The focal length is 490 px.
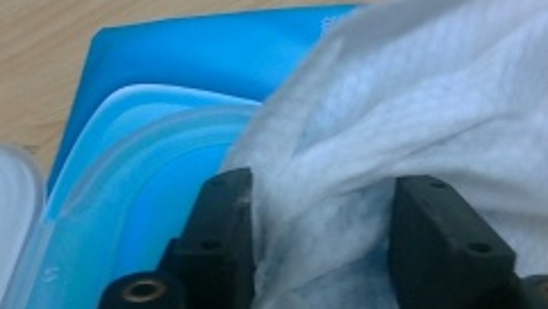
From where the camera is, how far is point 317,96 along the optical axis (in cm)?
12.0

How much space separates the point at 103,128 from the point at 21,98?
5.18 inches

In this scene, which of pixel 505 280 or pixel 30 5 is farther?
pixel 30 5

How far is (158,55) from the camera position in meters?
0.153

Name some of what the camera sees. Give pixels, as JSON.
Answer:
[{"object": "wipe", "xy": [503, 94]}]

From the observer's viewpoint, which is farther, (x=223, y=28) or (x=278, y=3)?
(x=278, y=3)

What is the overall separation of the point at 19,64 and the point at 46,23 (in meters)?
0.031

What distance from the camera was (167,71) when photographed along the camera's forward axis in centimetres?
15.0

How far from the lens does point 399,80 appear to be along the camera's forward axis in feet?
0.413

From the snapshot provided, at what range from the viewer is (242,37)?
0.497ft

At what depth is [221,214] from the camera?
8.5cm

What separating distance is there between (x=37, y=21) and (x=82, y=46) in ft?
0.138

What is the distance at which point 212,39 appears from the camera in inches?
6.04

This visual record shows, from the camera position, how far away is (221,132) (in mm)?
123

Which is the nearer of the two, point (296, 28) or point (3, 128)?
point (296, 28)

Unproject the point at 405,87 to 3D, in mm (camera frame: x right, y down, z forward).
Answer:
(33, -17, 126)

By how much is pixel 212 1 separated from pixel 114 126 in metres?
0.144

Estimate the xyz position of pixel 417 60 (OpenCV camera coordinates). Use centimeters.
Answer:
(3.6, -2.4, 12.6)
